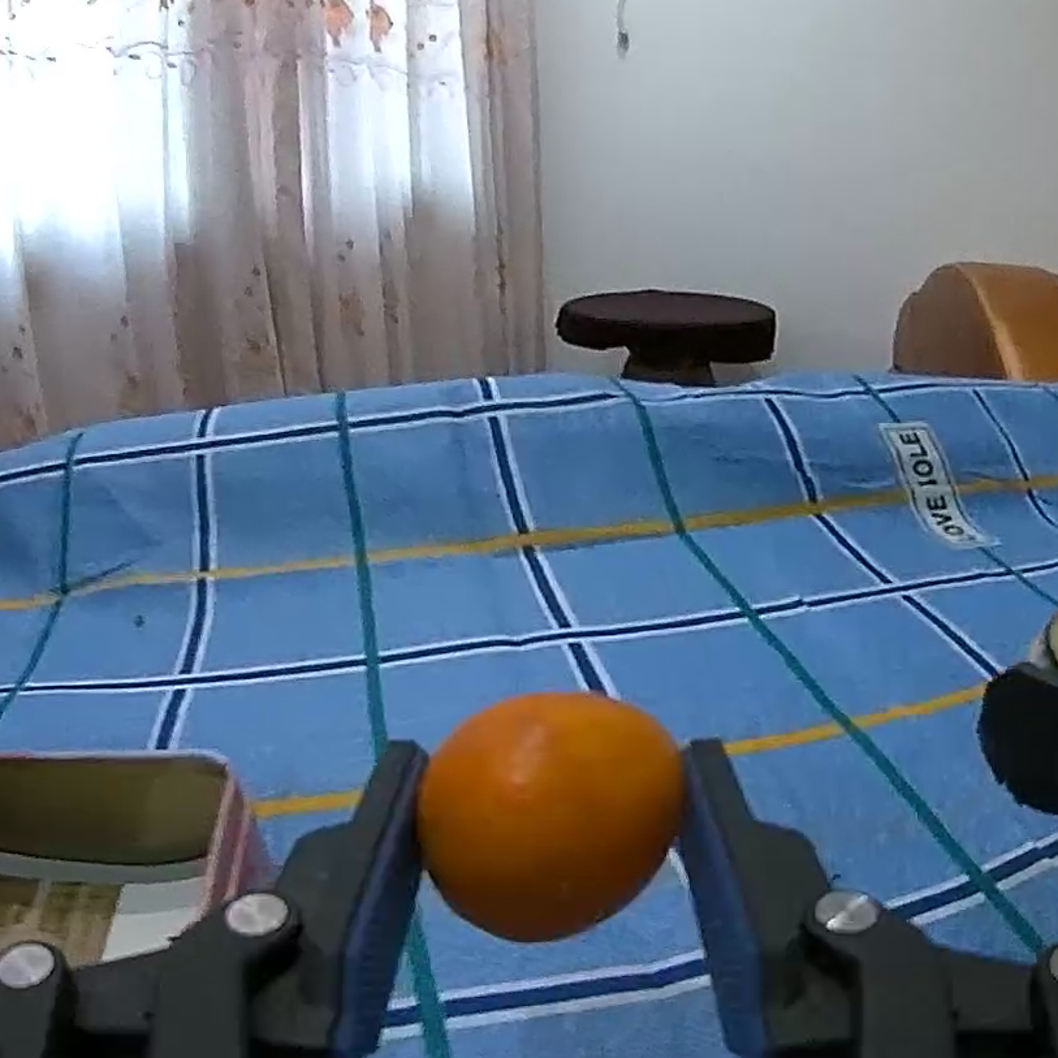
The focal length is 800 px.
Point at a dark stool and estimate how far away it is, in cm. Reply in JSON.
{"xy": [664, 331], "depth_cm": 196.2}
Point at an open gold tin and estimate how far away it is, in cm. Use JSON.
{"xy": [30, 780], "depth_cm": 17.8}
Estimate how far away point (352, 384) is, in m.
1.669
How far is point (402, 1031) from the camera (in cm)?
15.9
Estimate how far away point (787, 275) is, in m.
2.294
